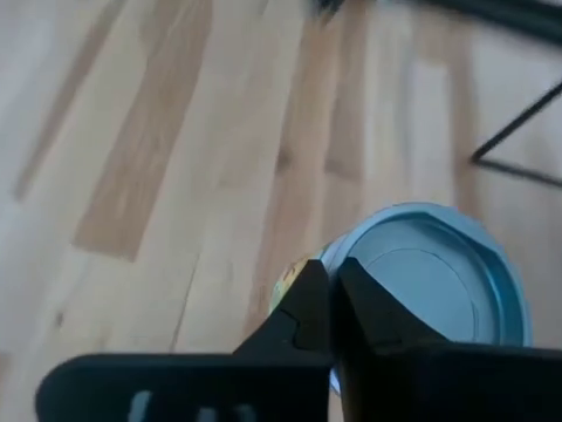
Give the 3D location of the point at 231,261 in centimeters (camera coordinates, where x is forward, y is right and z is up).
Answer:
(28.8, -3.8, -3.9)

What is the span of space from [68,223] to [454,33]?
0.482 m

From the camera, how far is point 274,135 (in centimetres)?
34.7

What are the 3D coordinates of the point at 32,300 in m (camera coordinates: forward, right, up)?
(0.248, -0.164, -0.059)

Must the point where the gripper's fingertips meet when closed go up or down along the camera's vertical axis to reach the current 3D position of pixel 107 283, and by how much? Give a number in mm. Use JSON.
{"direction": "down", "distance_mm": 31}

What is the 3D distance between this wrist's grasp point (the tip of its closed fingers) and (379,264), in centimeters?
2.2

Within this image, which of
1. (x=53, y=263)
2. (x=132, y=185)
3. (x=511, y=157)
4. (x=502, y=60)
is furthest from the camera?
(x=502, y=60)

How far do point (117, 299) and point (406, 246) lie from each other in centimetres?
21.1

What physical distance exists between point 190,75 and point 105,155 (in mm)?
112

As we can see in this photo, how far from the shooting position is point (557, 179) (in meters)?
0.400

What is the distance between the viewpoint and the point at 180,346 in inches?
10.05

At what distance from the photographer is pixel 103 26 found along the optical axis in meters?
0.359

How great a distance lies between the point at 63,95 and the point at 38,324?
18.7cm

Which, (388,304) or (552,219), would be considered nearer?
(388,304)

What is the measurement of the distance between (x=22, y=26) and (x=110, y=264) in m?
0.242

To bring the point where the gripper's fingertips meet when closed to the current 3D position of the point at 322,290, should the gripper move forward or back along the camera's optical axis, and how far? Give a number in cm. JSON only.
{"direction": "back", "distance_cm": 2.6}

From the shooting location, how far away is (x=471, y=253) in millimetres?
125

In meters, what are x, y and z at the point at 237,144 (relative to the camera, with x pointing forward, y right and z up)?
(0.334, -0.038, 0.058)

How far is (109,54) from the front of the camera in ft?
1.137

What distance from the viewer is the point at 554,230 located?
0.370 meters

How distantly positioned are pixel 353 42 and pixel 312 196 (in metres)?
0.207

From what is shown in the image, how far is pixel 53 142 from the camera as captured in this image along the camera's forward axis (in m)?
0.299

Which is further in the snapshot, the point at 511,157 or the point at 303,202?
the point at 511,157

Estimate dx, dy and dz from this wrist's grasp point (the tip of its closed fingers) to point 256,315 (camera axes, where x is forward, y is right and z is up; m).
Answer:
(0.166, -0.029, -0.057)

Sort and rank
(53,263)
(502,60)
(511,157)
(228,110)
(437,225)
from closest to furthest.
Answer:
1. (437,225)
2. (53,263)
3. (228,110)
4. (511,157)
5. (502,60)

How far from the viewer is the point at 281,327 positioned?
66 mm

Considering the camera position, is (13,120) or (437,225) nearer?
(437,225)
